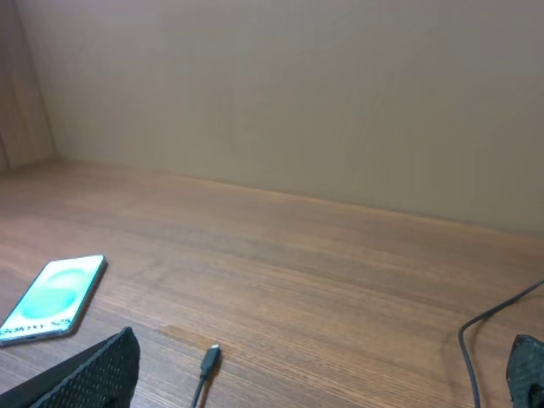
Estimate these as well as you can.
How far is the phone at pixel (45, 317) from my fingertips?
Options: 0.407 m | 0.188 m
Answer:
0.407 m
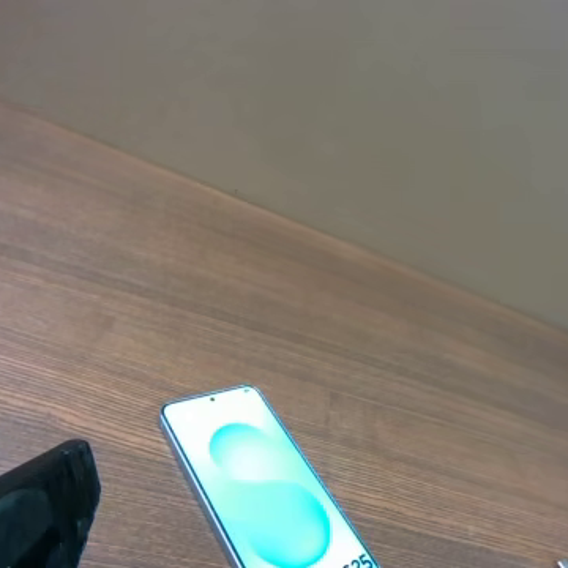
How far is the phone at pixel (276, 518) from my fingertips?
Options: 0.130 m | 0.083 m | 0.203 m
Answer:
0.203 m
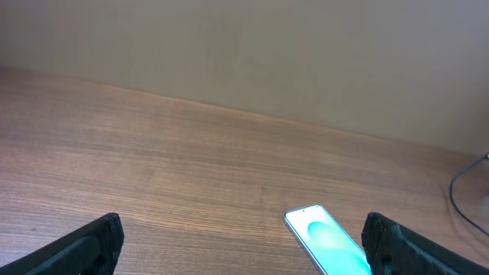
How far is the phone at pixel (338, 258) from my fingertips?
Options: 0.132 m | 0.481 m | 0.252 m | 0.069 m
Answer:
0.252 m
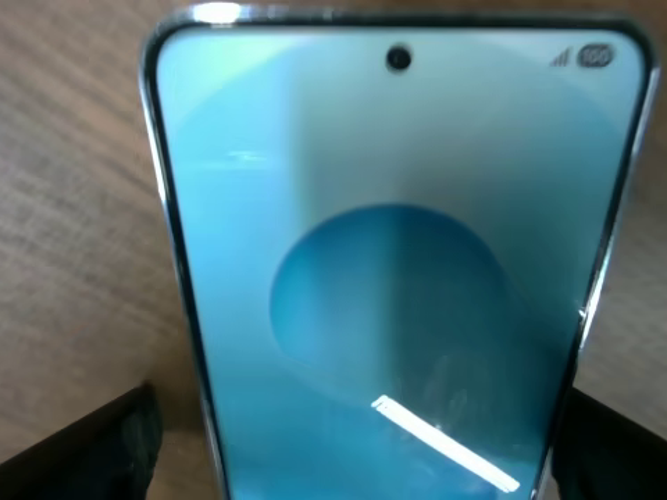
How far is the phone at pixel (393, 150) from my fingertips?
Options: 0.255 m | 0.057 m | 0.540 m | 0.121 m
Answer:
0.057 m
